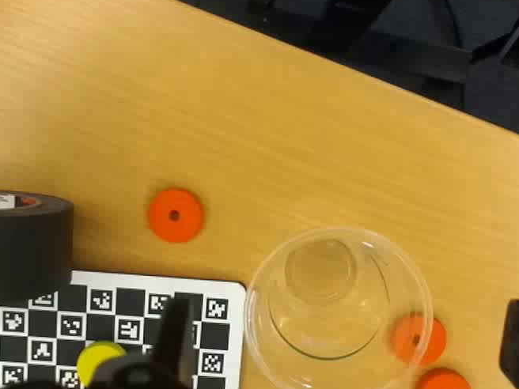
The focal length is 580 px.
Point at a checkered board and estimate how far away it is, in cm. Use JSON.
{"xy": [21, 341], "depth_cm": 40.5}
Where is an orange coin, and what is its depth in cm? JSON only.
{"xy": [408, 327], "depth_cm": 39.7}
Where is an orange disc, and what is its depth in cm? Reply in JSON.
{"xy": [172, 214], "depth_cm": 39.5}
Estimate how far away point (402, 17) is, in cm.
131.1
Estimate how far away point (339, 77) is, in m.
0.38
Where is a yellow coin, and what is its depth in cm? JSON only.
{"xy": [102, 351], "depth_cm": 40.5}
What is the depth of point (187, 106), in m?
0.39
